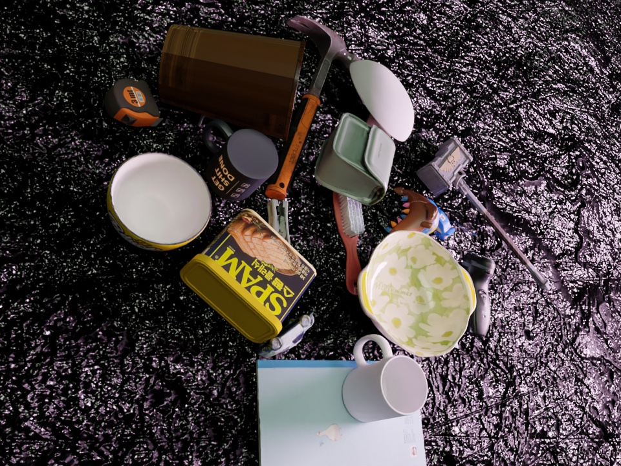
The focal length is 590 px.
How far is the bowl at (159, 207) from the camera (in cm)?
71.0
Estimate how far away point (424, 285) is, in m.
0.854
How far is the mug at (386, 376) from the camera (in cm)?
77.9
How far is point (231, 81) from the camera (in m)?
0.715
